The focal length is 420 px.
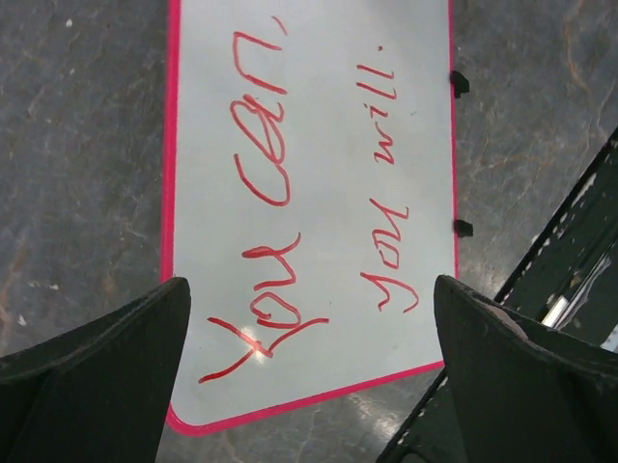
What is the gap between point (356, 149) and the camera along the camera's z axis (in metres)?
0.333

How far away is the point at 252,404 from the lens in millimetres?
256

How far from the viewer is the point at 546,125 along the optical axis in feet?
1.500

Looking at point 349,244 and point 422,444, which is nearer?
point 349,244

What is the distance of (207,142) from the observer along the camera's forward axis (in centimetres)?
24.8

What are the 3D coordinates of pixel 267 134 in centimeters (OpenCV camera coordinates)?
(-2.7, -6.4, 27.7)

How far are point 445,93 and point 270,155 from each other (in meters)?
0.239

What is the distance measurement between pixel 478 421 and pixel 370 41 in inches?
12.66

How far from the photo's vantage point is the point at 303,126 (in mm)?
298

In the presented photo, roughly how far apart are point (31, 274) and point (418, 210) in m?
0.400

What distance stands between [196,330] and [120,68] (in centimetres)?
35.0

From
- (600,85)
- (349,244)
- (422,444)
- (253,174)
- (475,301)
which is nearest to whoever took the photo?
(475,301)

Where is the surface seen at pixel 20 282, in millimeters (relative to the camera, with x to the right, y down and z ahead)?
(-301, 53, 437)

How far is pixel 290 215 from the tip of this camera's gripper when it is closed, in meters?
0.140

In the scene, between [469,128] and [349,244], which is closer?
[349,244]

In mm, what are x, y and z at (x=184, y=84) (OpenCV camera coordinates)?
(-71, -85, 241)

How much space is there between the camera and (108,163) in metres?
0.447

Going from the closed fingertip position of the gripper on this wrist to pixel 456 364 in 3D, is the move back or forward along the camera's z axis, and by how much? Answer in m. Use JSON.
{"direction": "back", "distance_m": 0.027}

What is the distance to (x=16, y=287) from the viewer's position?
43.6 centimetres

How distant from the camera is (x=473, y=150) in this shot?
0.454 metres

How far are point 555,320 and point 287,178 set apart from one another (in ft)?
1.129

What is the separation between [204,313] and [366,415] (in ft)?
0.881

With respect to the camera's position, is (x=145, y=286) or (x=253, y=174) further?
(x=145, y=286)

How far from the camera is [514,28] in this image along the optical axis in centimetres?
46.5

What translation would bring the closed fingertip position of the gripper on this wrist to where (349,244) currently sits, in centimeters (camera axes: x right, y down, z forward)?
(3.0, -0.9, 17.2)

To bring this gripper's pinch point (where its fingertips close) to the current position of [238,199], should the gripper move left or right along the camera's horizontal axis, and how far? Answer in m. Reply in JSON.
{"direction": "left", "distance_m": 0.044}

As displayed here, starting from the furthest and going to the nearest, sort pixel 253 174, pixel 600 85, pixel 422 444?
pixel 600 85, pixel 422 444, pixel 253 174
